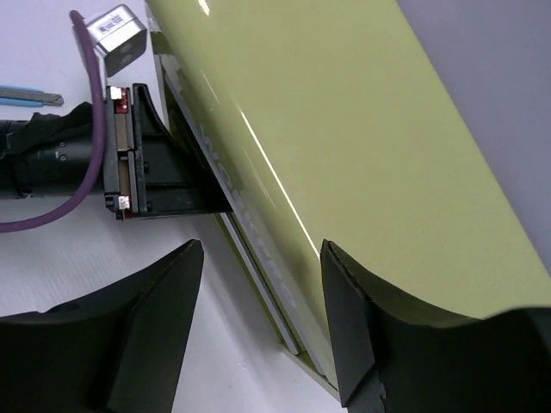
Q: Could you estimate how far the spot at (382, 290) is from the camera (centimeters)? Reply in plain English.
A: In camera coordinates, the spot at (382, 290) has a depth of 9.1 centimeters.
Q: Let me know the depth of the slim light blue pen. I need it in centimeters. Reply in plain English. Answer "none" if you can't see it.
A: The distance from the camera to the slim light blue pen is 33.7 centimeters.
